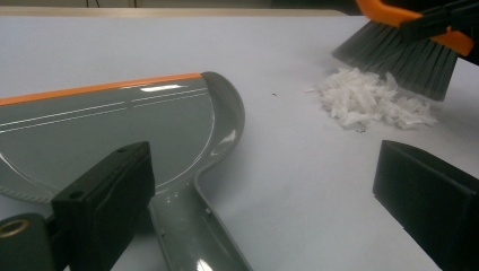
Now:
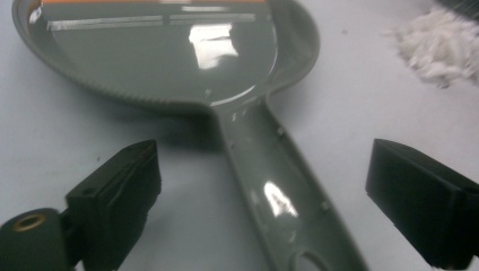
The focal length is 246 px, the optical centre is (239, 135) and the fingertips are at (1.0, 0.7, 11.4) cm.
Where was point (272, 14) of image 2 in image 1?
[208, 87]
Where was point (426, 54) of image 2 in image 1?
[342, 107]
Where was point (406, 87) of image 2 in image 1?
[330, 137]
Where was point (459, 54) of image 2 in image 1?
[366, 104]
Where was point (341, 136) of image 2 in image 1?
[278, 192]
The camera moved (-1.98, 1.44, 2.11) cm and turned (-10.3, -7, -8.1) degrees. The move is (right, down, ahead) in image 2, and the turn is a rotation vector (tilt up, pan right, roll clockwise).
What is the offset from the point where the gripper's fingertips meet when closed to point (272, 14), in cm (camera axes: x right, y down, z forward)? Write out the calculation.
Same point in image 1: (208, 87)
Lens distortion: small
With the camera's turn undone = (208, 87) rotated by (10.3, 7, 8.1) degrees = (248, 37)
Shift in x = 248 − 272 = -24 px
Pixels from centre = 248 − 239 = 9 px
Depth = (focal length × move right − pixels from centre × move ahead) ÷ shift = (246 × (-1.98) − 9 × 2.11) ÷ (-24) = (-487.08 − 18.99) ÷ (-24) = -506.07 ÷ (-24) = 21.1 cm
Right of the camera = (x − centre x) × depth ÷ focal length = (272 − 239) × 21.1 ÷ 246 = 2.8 cm
Down from the camera = (y − centre y) × depth ÷ focal length = (14 − 135) × 21.1 ÷ 246 = -10.4 cm
From the fingertips = (right, down, depth) − fingertips = (2.8, -10.4, 21.1) − (1.0, 0.7, 11.4) = (1.8, -11.1, 9.7) cm
Between the fingers? no
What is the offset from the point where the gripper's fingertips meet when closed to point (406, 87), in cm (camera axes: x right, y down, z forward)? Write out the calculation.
Same point in image 1: (330, 137)
Lens distortion: small
With the camera's turn undone = (330, 137) rotated by (10.3, 7, 8.1) degrees = (369, 107)
Shift in x = 369 − 406 = -37 px
Pixels from centre = 369 − 239 = 130 px
Depth = (focal length × move right − pixels from centre × move ahead) ÷ shift = (246 × (-1.98) − 130 × 2.11) ÷ (-37) = (-487.08 − 274.3) ÷ (-37) = -761.38 ÷ (-37) = 20.6 cm
Right of the camera = (x − centre x) × depth ÷ focal length = (406 − 239) × 20.6 ÷ 246 = 14.0 cm
Down from the camera = (y − centre y) × depth ÷ focal length = (87 − 135) × 20.6 ÷ 246 = -4.0 cm
From the fingertips = (right, down, depth) − fingertips = (14.0, -4.0, 20.6) − (1.0, 0.7, 11.4) = (13.0, -4.7, 9.2) cm
Between the fingers? no
